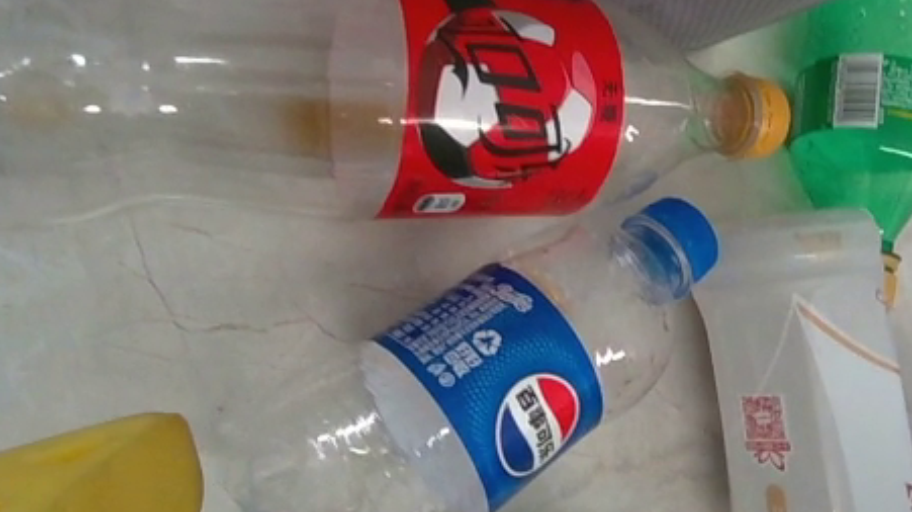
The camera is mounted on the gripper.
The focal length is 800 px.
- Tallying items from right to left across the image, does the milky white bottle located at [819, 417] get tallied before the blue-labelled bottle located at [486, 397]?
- yes
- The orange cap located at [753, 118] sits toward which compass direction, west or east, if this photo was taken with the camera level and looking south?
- west
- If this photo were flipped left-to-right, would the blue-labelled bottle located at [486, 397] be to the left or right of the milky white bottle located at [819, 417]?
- right
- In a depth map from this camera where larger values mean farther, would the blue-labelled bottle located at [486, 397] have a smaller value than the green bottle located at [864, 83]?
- yes
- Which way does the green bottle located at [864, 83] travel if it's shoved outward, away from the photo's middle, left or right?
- right
